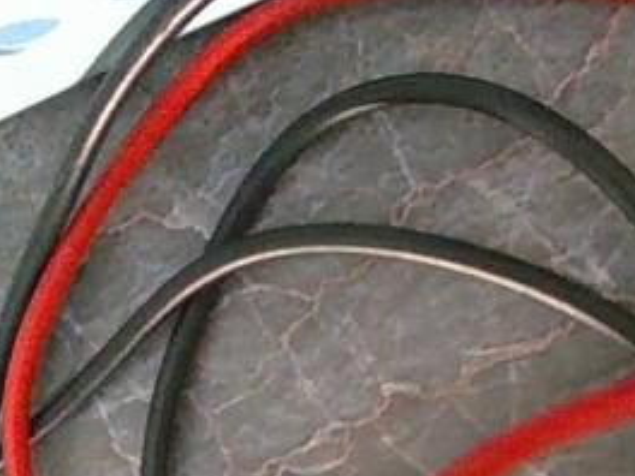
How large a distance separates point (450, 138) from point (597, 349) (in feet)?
0.09

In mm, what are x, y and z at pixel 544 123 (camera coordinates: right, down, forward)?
(24, -12, 98)

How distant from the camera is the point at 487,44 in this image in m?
0.10

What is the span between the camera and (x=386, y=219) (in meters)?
0.11

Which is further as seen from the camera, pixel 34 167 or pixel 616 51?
pixel 34 167

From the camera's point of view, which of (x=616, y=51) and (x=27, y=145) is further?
(x=27, y=145)

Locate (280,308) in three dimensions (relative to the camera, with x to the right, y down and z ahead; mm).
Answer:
(-4, 8, 110)

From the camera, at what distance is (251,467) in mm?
111

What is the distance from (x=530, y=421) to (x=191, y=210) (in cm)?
4.7

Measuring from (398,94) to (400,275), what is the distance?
2.0 centimetres

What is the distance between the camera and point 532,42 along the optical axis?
3.97 inches

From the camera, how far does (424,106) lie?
0.344 feet

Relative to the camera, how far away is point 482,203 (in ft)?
0.34

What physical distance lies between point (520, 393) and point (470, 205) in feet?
0.07

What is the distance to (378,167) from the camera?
0.11m

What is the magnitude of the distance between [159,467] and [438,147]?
51 millimetres

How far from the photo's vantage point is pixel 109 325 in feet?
0.39

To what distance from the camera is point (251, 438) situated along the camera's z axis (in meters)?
0.11

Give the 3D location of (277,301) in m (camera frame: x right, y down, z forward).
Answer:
(-0.005, 0.008, 0.110)

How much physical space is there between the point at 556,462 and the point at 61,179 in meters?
0.07
